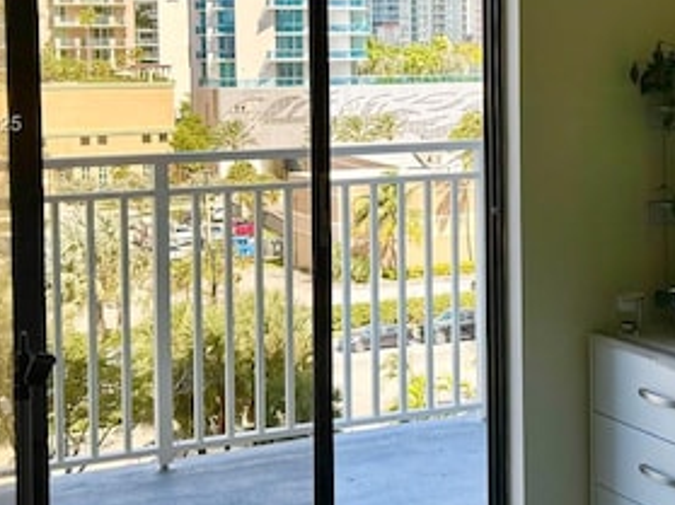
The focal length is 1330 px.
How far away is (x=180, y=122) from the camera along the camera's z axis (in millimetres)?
3406

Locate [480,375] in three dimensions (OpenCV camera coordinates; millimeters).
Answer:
(557, 479, 5215)

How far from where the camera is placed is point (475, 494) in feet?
14.6

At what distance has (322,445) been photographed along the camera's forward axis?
357 centimetres

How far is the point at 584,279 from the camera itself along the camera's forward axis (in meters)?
3.70

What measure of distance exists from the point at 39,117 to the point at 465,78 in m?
1.71

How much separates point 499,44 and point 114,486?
158 centimetres

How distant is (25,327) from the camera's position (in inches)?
130

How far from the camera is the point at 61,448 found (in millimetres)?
3733

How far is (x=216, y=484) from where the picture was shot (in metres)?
3.76

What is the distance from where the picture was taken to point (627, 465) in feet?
11.8

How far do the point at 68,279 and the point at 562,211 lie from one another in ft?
4.44

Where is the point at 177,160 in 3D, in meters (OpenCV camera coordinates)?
(-0.41, -0.24, 3.46)

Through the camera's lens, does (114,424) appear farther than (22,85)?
Yes

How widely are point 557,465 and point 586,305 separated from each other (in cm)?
45

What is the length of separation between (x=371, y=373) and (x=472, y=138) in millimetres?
971

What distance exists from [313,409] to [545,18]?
1.21 meters

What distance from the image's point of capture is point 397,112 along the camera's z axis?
184 inches

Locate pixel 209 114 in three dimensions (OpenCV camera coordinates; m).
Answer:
(-0.32, -0.35, 3.42)
